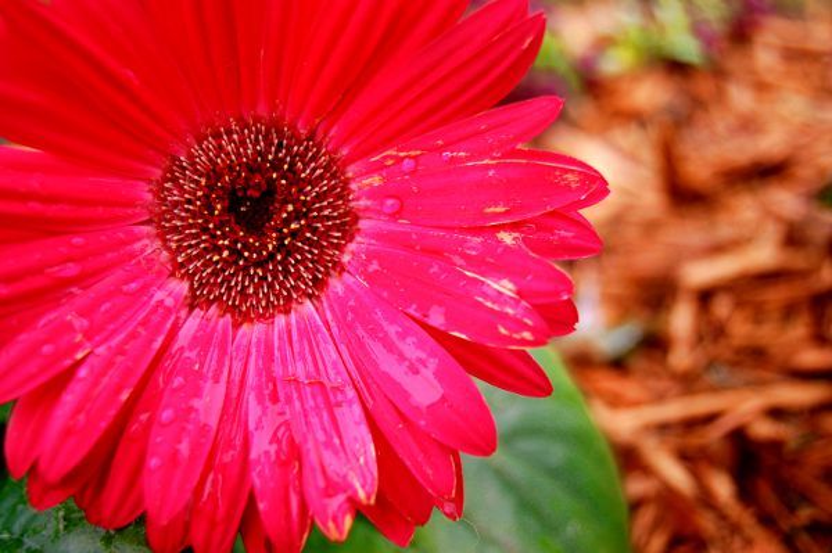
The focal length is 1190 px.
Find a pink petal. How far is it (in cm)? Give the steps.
Position in the image: (483, 191)
Opposite edges: (361, 205), (602, 178)
Span in pixels = sqrt((602 - 361)^2 + (205 - 178)^2) = 243 px
True span: about 2.7 cm
Depth = focal length * true span / span in pixels = 1190 * 2.7 / 243 = 13.2 cm
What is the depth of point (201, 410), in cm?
13.0
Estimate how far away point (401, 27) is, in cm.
13.0
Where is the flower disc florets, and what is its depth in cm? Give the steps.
Position in the image: (255, 218)
Opposite edges: (193, 144), (319, 294)
Span in pixels = sqrt((319 - 193)^2 + (294 - 144)^2) = 196 px
True span: about 2.6 cm
Depth = focal length * true span / span in pixels = 1190 * 2.6 / 196 = 15.8 cm
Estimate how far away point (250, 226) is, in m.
0.166
